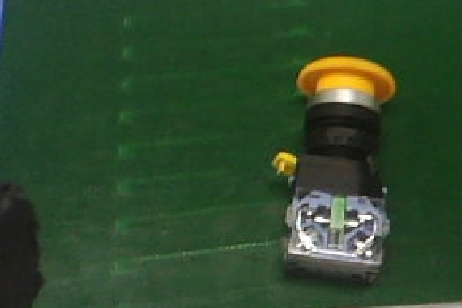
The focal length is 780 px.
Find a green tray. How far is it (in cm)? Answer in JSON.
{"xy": [145, 106], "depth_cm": 31.6}
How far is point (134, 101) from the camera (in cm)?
31.6
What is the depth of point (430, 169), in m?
0.309
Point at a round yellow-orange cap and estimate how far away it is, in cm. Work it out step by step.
Pixel: (325, 74)
Opposite edges: (299, 72), (394, 81)
Span in pixels = √((394 − 299)² + (81 − 72)²) = 95 px
Real span ≈ 3.7 cm
Distance = focal length × real span ÷ span in pixels = 780 × 3.7 ÷ 95 = 30.4 cm
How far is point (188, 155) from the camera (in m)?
0.306
